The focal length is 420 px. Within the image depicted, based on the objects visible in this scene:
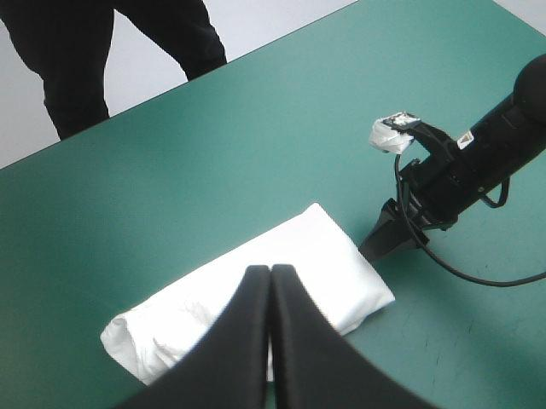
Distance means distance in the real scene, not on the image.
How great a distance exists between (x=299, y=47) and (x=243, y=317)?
0.668 meters

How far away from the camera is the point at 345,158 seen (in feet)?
1.927

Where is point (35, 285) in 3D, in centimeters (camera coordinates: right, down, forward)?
(-28.0, 12.2, 51.0)

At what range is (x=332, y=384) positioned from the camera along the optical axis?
0.064 m

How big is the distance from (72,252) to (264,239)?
238mm

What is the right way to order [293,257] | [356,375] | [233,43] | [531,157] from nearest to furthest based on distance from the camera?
[356,375] < [531,157] < [293,257] < [233,43]

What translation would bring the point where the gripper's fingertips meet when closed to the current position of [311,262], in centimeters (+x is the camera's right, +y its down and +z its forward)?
(4.9, 6.4, 38.8)

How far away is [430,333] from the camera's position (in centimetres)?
46.4

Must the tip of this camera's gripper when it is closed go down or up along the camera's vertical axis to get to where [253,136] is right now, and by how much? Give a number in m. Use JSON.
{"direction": "up", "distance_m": 0.100}

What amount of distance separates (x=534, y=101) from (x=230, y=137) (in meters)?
0.388

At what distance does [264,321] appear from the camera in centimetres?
8.9

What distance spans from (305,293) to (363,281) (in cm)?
41.3

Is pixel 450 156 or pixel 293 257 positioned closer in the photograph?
pixel 450 156

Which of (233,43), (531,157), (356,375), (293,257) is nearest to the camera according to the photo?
(356,375)

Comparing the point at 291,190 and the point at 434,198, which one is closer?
the point at 434,198

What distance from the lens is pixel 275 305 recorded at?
0.094 metres

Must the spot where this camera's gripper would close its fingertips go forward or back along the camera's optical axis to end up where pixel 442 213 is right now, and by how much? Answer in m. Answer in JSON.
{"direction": "forward", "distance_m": 0.290}

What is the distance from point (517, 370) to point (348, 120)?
366 millimetres

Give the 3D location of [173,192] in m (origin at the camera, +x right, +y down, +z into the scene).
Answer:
(-0.130, 0.012, 0.569)

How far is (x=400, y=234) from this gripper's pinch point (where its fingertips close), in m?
0.348

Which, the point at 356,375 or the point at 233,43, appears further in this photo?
the point at 233,43

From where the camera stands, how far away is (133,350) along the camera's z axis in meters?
0.466

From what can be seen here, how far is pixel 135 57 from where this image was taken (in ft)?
6.012

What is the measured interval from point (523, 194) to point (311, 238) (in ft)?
0.918

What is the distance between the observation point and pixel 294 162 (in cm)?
58.6

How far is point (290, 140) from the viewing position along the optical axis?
60.6 cm

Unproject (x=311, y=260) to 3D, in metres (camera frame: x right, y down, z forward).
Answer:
(0.051, 0.093, 0.509)
